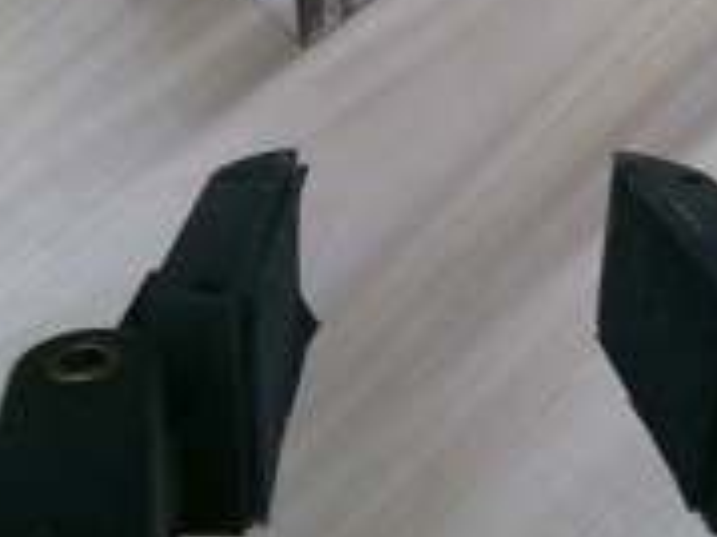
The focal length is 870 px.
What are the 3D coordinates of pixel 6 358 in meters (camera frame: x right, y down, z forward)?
(-0.070, 0.018, 0.176)

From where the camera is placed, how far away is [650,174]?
9.9cm

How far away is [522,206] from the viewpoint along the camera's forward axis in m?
0.181

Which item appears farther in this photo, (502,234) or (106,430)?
(502,234)

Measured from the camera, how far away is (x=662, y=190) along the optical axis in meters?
0.095

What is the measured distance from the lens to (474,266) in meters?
0.178

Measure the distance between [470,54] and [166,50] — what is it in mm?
66

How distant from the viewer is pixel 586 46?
0.187 meters

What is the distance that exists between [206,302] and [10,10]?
0.465 ft

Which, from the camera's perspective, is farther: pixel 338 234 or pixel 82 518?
pixel 338 234

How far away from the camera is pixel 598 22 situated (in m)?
0.188

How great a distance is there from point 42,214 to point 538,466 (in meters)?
0.113

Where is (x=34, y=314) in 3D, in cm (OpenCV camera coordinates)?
(-6.5, 0.9, 17.7)

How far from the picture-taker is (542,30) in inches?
7.39

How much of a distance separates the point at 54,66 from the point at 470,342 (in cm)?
10.6

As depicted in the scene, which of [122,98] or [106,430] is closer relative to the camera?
[106,430]

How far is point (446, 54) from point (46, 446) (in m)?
0.141

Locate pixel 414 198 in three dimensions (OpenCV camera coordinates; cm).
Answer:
(1.2, -1.5, 18.1)

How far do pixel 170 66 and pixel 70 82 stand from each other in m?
0.022

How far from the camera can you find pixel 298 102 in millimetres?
185

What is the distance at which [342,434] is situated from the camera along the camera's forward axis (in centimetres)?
17.3
